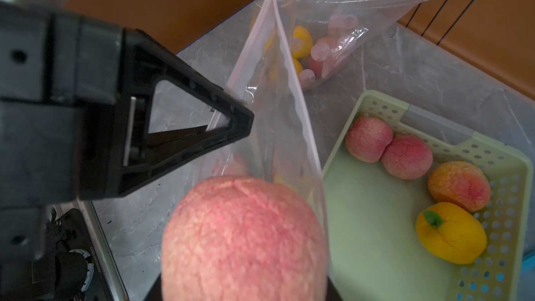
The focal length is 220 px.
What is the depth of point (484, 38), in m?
0.418
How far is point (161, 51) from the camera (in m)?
0.089
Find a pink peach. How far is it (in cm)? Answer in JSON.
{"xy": [408, 158], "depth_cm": 31.8}
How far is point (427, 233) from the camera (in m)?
0.295
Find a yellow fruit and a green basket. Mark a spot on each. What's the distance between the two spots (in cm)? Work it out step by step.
Yellow fruit: pixel (449, 232), depth ≈ 27.5 cm
Green basket: pixel (401, 289), depth ≈ 30.0 cm
Gap across the image ≈ 9.2 cm
Depth gap = 30.0 - 27.5 = 2.5 cm
Total distance = sqrt(gap across the image^2 + depth gap^2) = sqrt(9.2^2 + 2.5^2) = 9.5 cm
